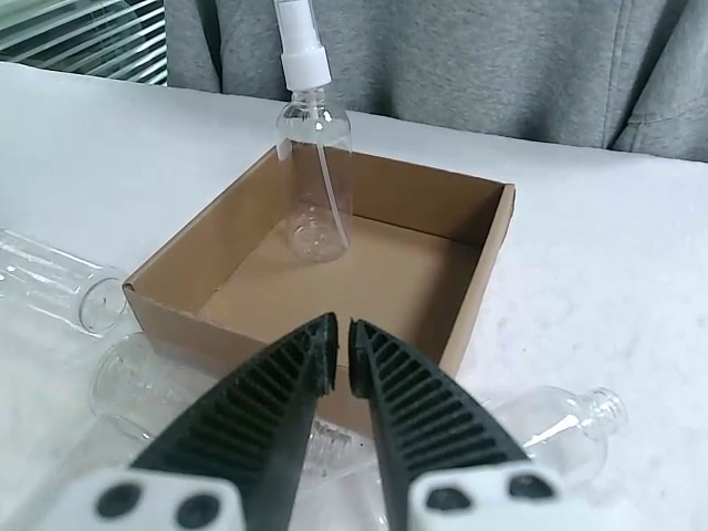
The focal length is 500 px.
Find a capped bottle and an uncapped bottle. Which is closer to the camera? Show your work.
Capped bottle: pixel (315, 178), depth ≈ 27.8 cm
Uncapped bottle: pixel (559, 425), depth ≈ 22.9 cm
Compare the depths: 22.9 < 27.8
Answer: uncapped bottle
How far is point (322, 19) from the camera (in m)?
0.410
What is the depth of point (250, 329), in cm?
26.9
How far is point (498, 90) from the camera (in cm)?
39.3
